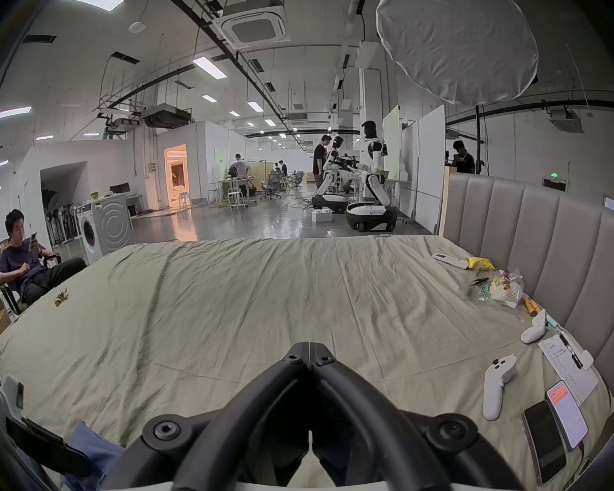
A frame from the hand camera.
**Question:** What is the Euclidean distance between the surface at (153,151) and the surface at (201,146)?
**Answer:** 2.0 meters

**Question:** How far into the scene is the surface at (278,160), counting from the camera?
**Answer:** 6.8 meters

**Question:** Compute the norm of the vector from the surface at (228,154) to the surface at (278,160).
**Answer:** 1.9 meters

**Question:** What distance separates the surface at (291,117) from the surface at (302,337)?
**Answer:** 8.1 meters

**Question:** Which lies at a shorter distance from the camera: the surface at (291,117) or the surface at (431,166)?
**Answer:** the surface at (431,166)

